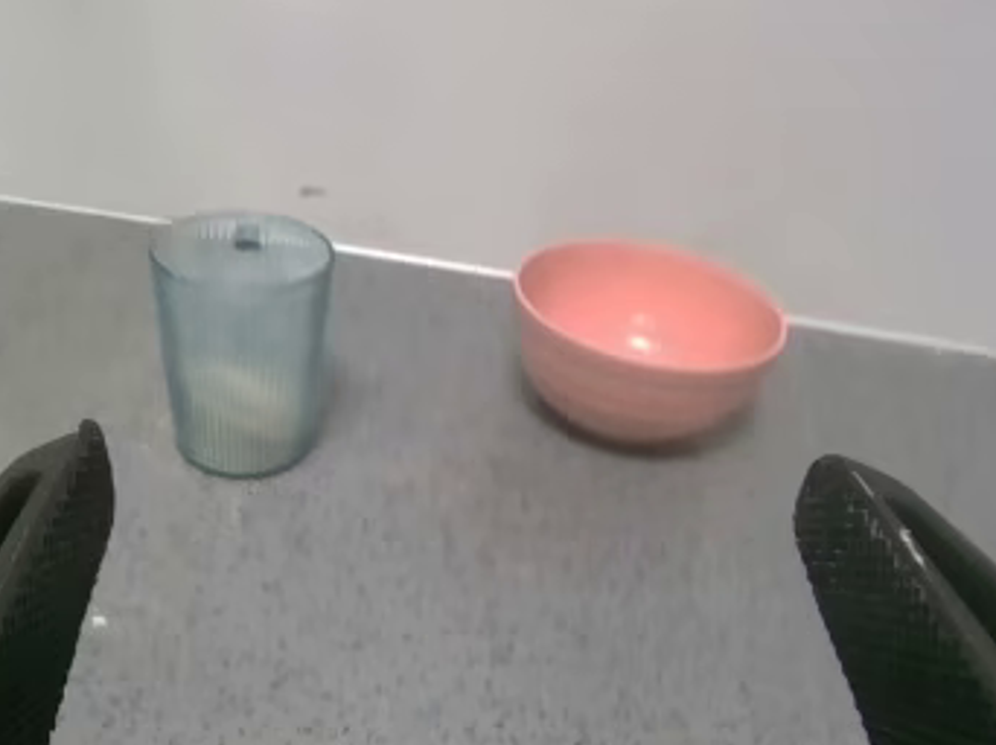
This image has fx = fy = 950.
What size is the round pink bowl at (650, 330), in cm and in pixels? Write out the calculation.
Physical size ≈ 13.8 cm
Opposite edges: (519, 343), (781, 343)
Size in the image = 781 − 519 = 262 px
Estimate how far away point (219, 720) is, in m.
0.36
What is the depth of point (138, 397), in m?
0.53
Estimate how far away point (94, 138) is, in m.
0.68
